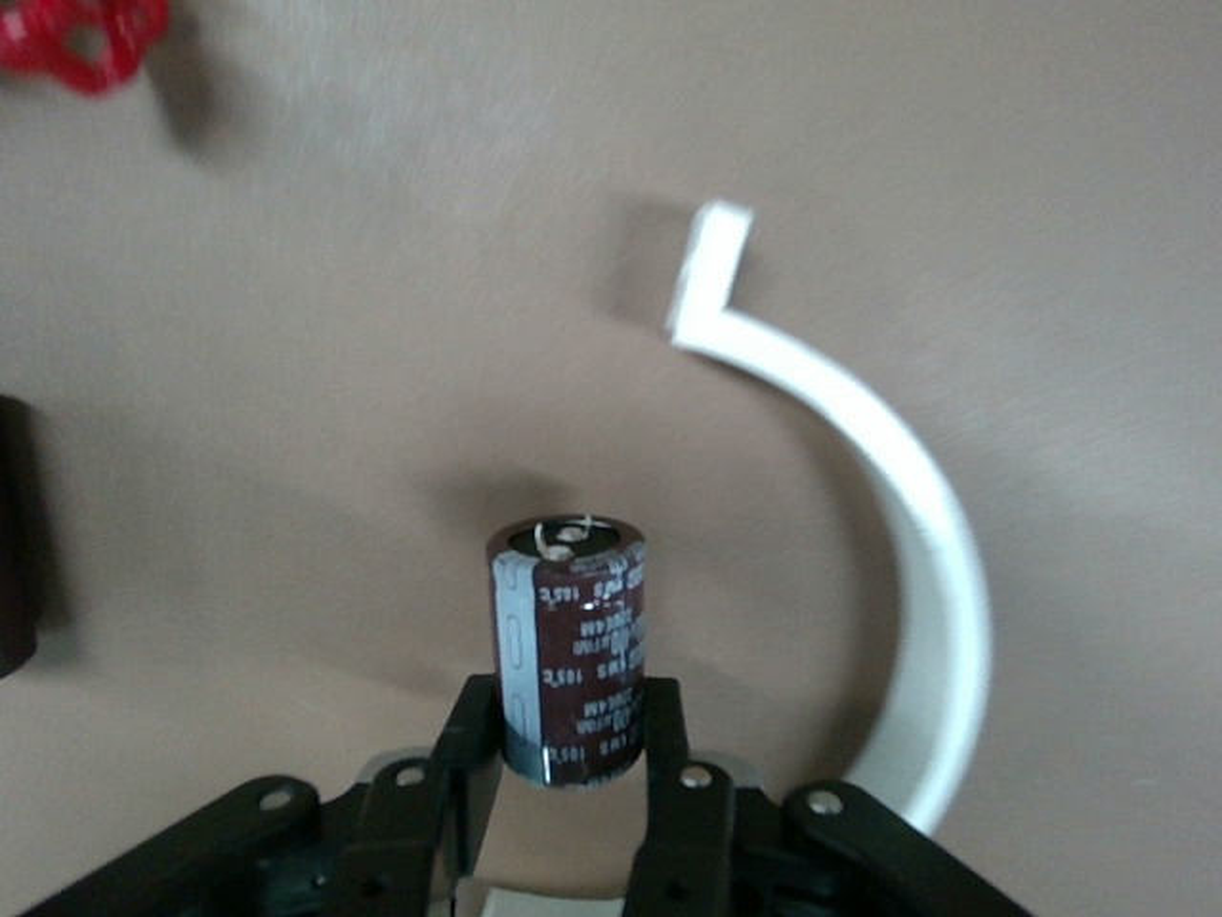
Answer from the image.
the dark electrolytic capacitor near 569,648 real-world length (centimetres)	5.2
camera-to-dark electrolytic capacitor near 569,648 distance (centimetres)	13.4
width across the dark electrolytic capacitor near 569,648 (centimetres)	2.8
